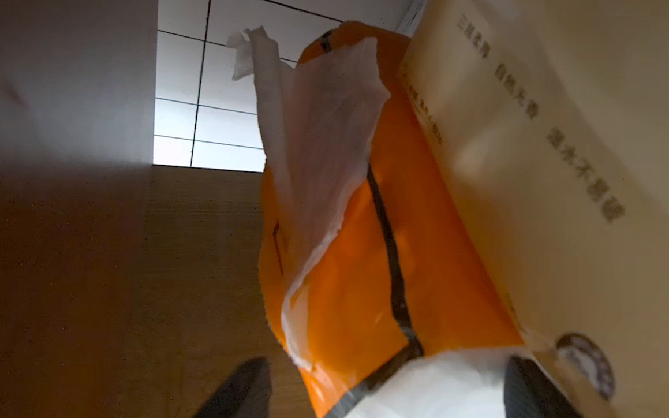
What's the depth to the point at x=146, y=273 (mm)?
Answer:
Roughly 298mm.
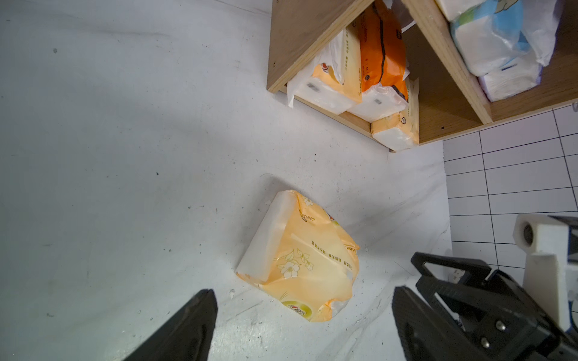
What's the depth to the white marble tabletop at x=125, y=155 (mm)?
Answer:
Roughly 161mm.
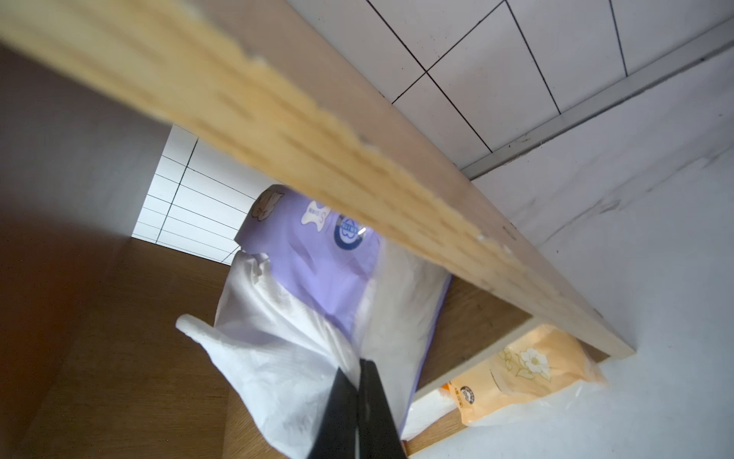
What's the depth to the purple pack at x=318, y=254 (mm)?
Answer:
Roughly 113mm.
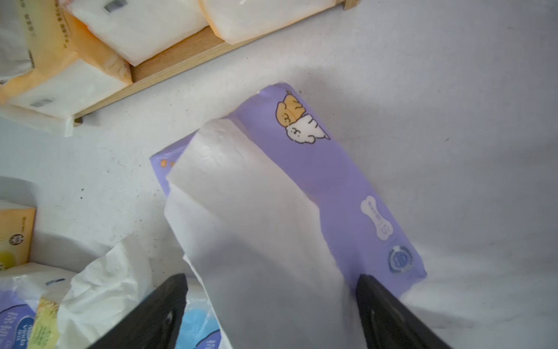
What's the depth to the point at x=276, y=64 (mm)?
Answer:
Roughly 176mm.
